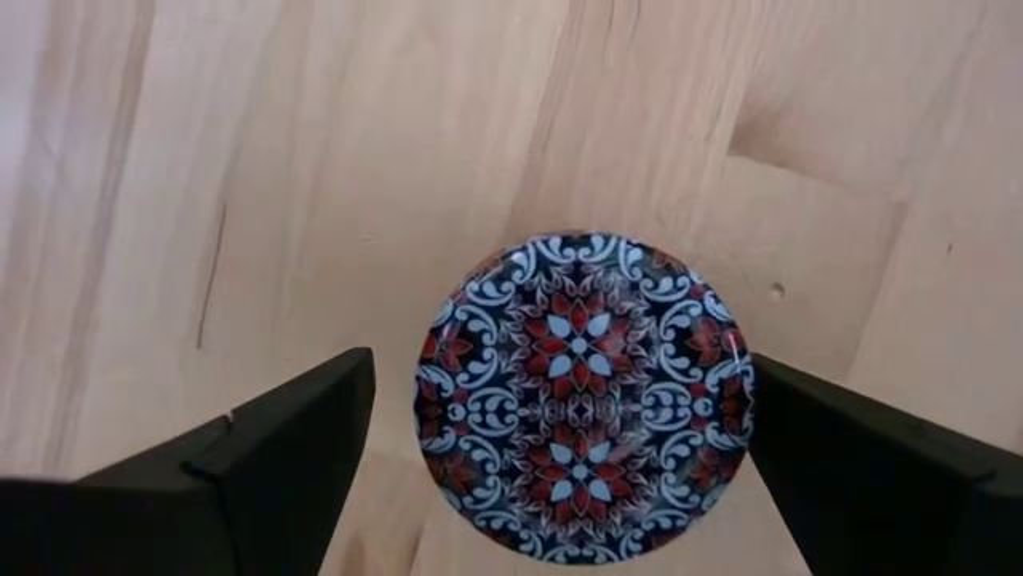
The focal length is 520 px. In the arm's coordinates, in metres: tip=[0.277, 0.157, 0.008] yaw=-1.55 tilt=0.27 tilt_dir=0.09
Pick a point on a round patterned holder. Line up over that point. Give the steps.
Round patterned holder: pixel (584, 375)
Going straight down, the gripper lands at: (559, 376)
Error right in the picture ≈ 0.003 m
Error up in the picture ≈ 0.006 m
Picture right, in the arm's axes = (cos(yaw), sin(yaw)) = (cos(-1.55), sin(-1.55)) = (0.021, -1.000)
Picture up, in the arm's axes = (-sin(yaw), cos(yaw)) = (1.000, 0.021)
Move = error right × picture right + error up × picture up = 0.003 × (0.021, -1.000) + 0.006 × (1.000, 0.021) = (0.006, -0.003) m
Target = tip + move = (0.277, 0.157) + (0.006, -0.003) = (0.283, 0.154) m
Distance to move = √(0.006² + (-0.003)²) = 0.007 m
Lined up before moving (within 0.02 m)? 0.007 < 0.02, so yes
